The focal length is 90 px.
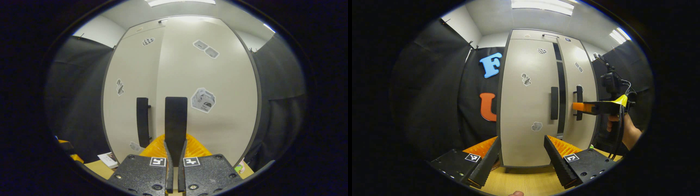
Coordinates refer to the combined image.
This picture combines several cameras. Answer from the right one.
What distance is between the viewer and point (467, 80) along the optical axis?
0.664m

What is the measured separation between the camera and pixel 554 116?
30.9cm

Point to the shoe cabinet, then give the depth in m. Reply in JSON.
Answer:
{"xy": [526, 109], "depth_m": 0.334}

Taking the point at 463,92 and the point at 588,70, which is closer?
the point at 588,70

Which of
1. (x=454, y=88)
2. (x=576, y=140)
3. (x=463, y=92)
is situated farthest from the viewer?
(x=463, y=92)

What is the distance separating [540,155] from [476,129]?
23.88 inches

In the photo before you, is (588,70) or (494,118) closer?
(588,70)

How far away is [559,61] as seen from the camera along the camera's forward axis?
36.6 cm

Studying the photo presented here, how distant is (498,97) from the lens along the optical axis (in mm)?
323

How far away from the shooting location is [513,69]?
34.3cm

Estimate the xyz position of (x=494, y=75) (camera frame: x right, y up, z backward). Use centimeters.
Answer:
(-29.5, 25.1, -75.6)

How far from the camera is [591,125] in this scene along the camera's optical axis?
337 millimetres

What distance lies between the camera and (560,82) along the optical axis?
13.94 inches

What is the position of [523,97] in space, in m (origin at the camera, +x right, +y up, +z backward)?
(-0.008, 0.009, -0.337)

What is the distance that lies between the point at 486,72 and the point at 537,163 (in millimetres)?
907

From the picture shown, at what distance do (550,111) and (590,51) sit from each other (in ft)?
6.388

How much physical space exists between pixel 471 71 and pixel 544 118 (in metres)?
0.803

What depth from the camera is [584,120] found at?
0.334m
